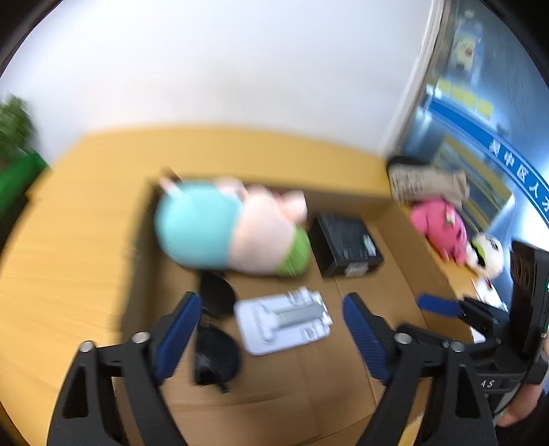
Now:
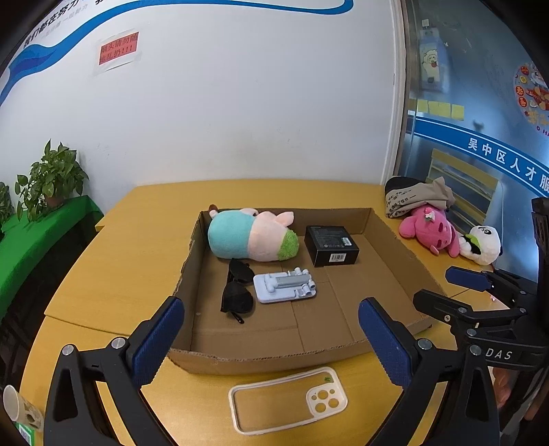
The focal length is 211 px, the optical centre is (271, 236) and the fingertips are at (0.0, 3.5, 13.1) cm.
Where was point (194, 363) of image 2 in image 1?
out of view
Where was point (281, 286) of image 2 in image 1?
[282, 328]
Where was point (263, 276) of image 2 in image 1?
[252, 307]
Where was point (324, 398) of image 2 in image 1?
out of view
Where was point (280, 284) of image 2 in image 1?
[281, 324]
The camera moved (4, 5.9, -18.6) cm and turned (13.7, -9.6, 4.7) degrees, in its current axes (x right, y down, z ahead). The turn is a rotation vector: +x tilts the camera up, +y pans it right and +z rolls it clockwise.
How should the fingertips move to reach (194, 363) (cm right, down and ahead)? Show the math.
In image 1: out of view, so can't triangulate
Depth ≈ 20.3 cm
Right of the camera ≈ -9.0 cm
Down from the camera ≈ 14.9 cm
From the fingertips = (right, down, depth) - fingertips = (-9.0, 14.9, 20.3) - (0.0, 3.5, 13.1) = (-9.0, 11.4, 7.2) cm
Between the fingers? no
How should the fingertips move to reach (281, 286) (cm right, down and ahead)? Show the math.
In image 1: (282, 328)
Lens distortion: small
With the camera's turn undone = (282, 328) rotated by (-13.7, 9.6, -4.7) degrees = (334, 397)
Parallax in y = 397 - 286 = 111 px
Pixels from centre = 397 - 236 = 161 px
Depth = (focal length · move down - pixels from centre · move ahead) / parallax = (211 · 5.9 - 161 · (-18.6)) / 111 = (1244.9 - (-2994.6)) / 111 = 4239.5 / 111 = 38.2 cm
Right of the camera ≈ 1.8 cm
Down from the camera ≈ 9.3 cm
From the fingertips = (right, down, depth) - fingertips = (1.8, 9.3, 38.2) - (0.0, 3.5, 13.1) = (1.8, 5.8, 25.1) cm
Between the fingers? no
